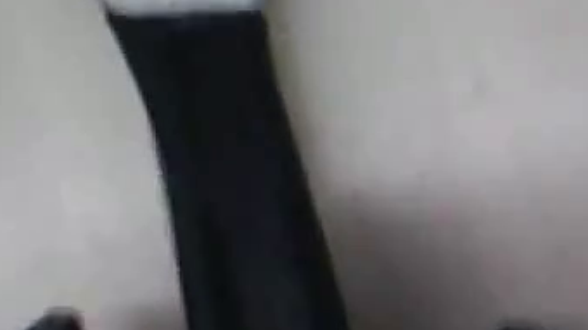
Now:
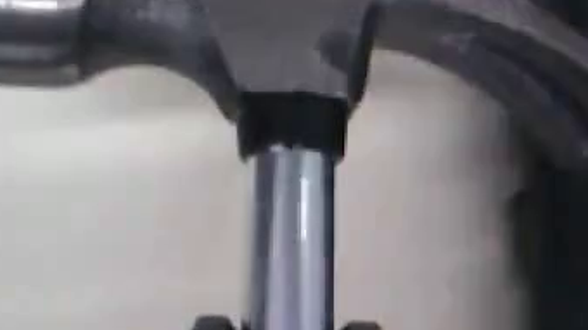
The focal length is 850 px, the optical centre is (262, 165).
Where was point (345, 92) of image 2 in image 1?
moved
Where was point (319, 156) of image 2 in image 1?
moved
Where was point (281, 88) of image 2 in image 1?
moved
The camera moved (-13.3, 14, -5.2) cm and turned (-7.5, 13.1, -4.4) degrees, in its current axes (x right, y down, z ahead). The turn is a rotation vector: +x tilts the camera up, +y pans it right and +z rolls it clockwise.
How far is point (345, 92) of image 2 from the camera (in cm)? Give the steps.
In image 1: it moved, so can't triangulate
Depth by eye ≈ 11.1 cm
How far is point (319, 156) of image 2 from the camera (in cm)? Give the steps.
In image 1: it moved, so can't triangulate
Depth by eye ≈ 11.0 cm
